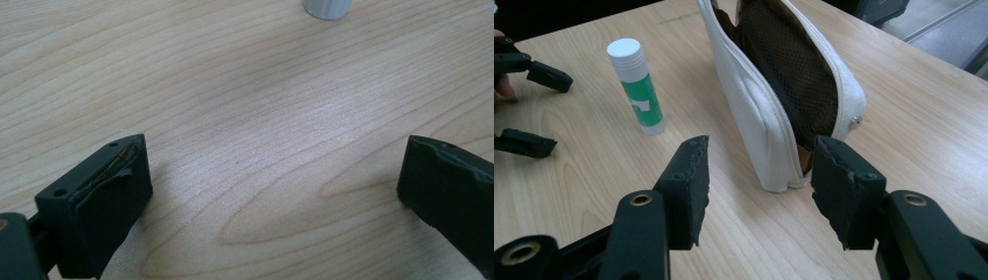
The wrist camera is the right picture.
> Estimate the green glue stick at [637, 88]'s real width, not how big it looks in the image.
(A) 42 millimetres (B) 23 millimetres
B
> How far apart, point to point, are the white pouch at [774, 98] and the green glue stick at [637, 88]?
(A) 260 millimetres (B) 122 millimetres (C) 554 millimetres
B
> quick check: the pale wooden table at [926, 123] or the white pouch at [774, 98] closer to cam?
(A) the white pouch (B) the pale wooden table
A
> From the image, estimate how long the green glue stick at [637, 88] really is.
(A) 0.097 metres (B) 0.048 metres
A
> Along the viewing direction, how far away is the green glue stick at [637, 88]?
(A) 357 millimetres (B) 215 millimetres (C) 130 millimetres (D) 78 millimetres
B
